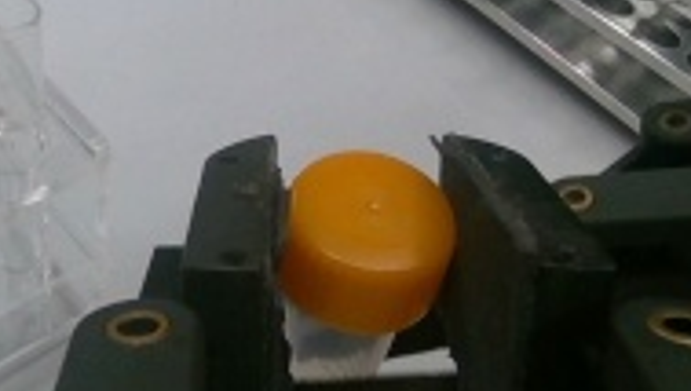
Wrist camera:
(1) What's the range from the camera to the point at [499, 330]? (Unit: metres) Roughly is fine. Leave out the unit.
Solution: 0.08
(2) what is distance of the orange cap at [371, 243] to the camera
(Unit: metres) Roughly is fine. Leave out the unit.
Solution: 0.10
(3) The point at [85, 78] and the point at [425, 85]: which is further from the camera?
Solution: point at [425, 85]
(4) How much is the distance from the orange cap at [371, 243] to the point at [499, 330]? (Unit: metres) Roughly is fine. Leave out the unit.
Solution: 0.02
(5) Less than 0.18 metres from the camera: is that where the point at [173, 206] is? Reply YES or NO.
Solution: NO.
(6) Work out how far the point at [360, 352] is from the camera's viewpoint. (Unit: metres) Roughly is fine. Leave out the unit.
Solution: 0.10
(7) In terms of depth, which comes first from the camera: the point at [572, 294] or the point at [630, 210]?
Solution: point at [572, 294]
